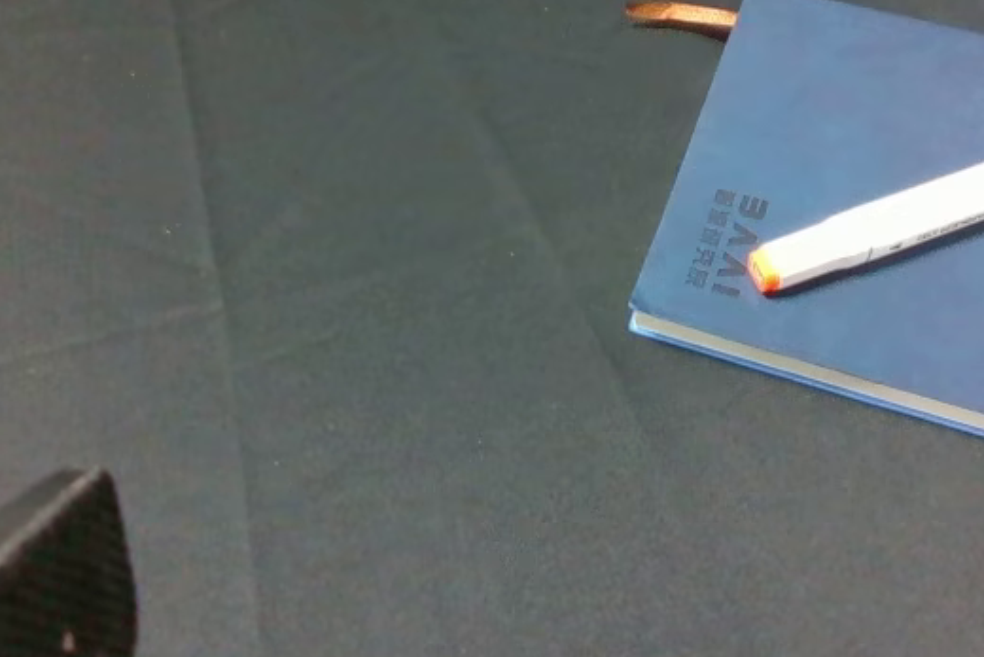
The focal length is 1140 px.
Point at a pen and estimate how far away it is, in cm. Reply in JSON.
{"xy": [930, 211], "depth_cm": 38.3}
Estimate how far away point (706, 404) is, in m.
0.38
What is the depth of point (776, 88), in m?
0.42
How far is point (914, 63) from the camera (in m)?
0.43
